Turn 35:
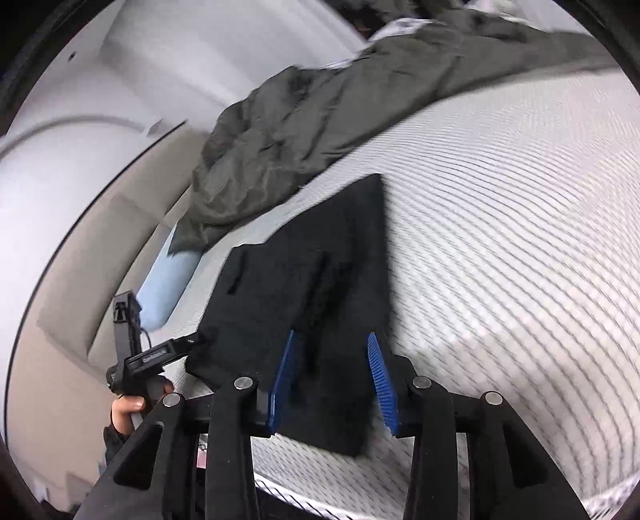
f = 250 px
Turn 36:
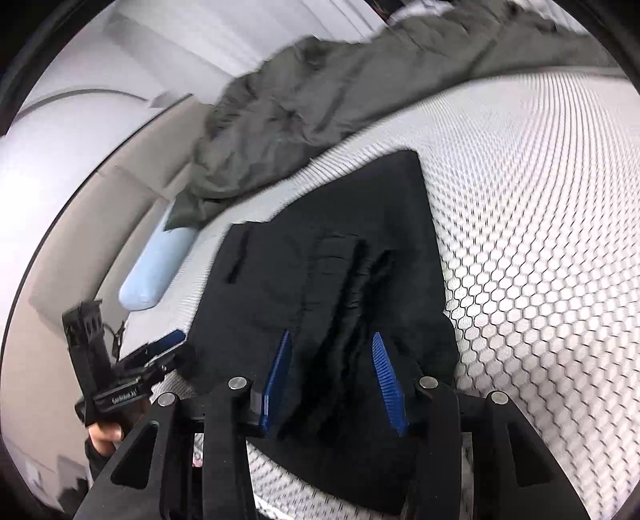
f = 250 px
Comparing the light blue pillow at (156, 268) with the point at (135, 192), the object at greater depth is the point at (135, 192).
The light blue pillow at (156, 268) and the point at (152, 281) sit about 5 cm from each other.
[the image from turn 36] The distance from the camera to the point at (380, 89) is 41 cm.
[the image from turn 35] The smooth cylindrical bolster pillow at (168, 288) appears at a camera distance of 81 cm.
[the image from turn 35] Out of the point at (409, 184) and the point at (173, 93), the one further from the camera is the point at (173, 93).
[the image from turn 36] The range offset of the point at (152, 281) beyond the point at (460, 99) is 44 cm.
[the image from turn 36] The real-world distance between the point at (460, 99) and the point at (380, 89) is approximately 18 cm.
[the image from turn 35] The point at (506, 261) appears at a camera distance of 14 cm.
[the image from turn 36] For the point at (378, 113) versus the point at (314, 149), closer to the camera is the point at (378, 113).
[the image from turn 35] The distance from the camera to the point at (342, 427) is 14 cm.
